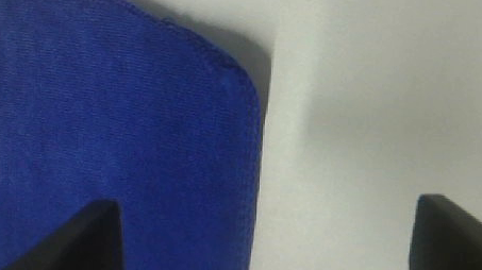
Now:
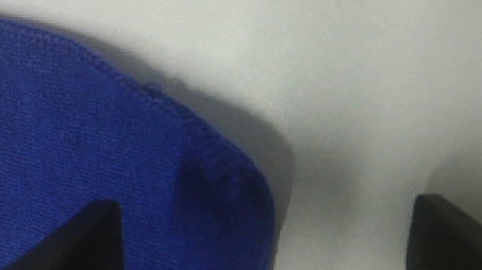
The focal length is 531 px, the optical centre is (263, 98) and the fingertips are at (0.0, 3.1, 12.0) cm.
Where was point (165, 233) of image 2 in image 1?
[185, 127]
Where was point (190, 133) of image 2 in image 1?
[199, 51]
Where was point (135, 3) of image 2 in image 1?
out of view
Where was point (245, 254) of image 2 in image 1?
[241, 134]
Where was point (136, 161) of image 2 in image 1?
[162, 78]
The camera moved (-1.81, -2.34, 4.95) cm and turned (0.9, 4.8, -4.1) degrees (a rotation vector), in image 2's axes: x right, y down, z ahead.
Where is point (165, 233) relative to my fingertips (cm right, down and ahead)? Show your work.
In image 1: (185, 127)
Lens distortion: small
Without the rotation = (185, 127) rotated by (-0.9, -4.8, 4.1) degrees = (137, 129)
Disparity in y = 129 − 233 = -104 px
Pixels from centre = 129 − 98 = 31 px
Depth = (focal length × move down − pixels from centre × move ahead) ÷ disparity = (531 × (-2.34) − 31 × 4.95) ÷ (-104) = (-1242.54 − 153.45) ÷ (-104) = -1395.99 ÷ (-104) = 13.4 cm
Right of the camera = (x − centre x) × depth ÷ focal length = (165 − 263) × 13.4 ÷ 531 = -2.5 cm
Down from the camera = (y − centre y) × depth ÷ focal length = (233 − 98) × 13.4 ÷ 531 = 3.4 cm
Offset = (right, down, depth) − fingertips = (-2.5, 3.4, 13.4) − (0.0, 3.1, 12.0) = (-2.5, 0.3, 1.4) cm
If I closed now, would that point be between the fingertips? maybe
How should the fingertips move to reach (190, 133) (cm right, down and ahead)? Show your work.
In image 1: (199, 51)
Lens distortion: small
Without the rotation = (199, 51) rotated by (-0.9, -4.8, 4.1) degrees = (157, 53)
Disparity in y = 53 − 133 = -80 px
Pixels from centre = 53 − 98 = -45 px
Depth = (focal length × move down − pixels from centre × move ahead) ÷ disparity = (531 × (-2.34) − (-45) × 4.95) ÷ (-80) = (-1242.54 − (-222.75)) ÷ (-80) = -1019.79 ÷ (-80) = 12.7 cm
Right of the camera = (x − centre x) × depth ÷ focal length = (190 − 263) × 12.7 ÷ 531 = -1.7 cm
Down from the camera = (y − centre y) × depth ÷ focal length = (133 − 98) × 12.7 ÷ 531 = 0.8 cm
Offset = (right, down, depth) − fingertips = (-1.7, 0.8, 12.7) − (0.0, 3.1, 12.0) = (-1.7, -2.3, 0.7) cm
If I closed now, would that point be between the fingertips? no
